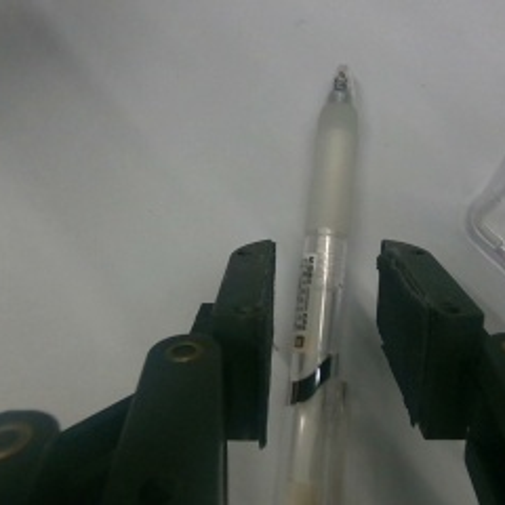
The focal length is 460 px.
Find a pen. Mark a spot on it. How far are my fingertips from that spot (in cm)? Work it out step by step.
Where the fingertips would meet: pixel (323, 278), depth ~ 11.2 cm
Pen: pixel (316, 388), depth ~ 10.6 cm
Ahead = object depth - fingertip depth = 10.6 - 11.2 = -0.6 cm
Right of the fingertips ~ -0.2 cm
Down from the fingertips ~ 2.5 cm
Distance = sqrt(ahead**2 + right**2 + down**2) = sqrt((-0.6)**2 + (-0.2)**2 + 2.5**2) = 2.6 cm
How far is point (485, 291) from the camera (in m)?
0.118
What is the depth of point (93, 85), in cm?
15.3
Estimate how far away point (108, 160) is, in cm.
14.4
